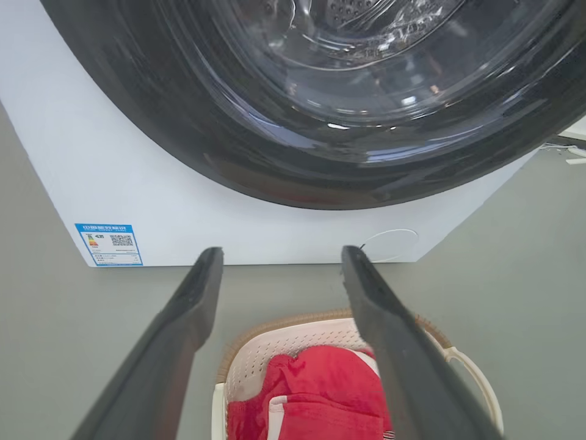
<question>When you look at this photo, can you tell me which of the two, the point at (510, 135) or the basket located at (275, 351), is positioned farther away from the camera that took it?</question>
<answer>the basket located at (275, 351)</answer>
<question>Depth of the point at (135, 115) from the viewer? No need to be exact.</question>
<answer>22 centimeters</answer>
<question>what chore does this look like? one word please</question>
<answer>laundry</answer>
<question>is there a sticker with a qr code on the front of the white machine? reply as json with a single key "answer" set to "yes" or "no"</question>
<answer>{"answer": "yes"}</answer>
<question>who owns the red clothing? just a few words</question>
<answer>can't tell from the photo</answer>
